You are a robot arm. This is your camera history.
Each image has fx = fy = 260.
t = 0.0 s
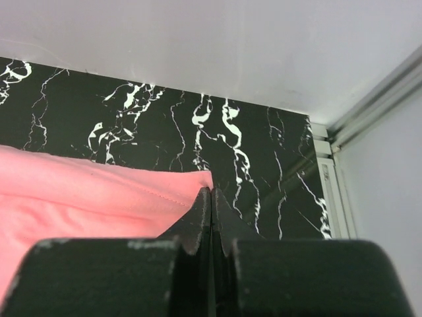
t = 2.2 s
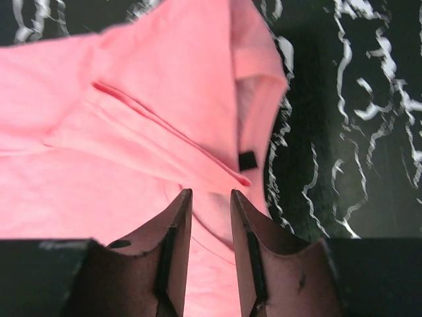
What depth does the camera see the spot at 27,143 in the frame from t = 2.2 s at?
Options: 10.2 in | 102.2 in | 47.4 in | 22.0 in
10.2 in
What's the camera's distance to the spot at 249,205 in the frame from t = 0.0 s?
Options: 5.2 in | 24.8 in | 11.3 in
11.3 in
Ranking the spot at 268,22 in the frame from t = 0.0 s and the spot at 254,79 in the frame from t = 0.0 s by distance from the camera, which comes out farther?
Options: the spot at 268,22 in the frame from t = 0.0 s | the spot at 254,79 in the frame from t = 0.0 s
the spot at 254,79 in the frame from t = 0.0 s
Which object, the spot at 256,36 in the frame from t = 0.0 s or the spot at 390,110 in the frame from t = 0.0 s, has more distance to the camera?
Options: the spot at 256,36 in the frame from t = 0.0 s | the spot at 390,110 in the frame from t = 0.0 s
the spot at 390,110 in the frame from t = 0.0 s
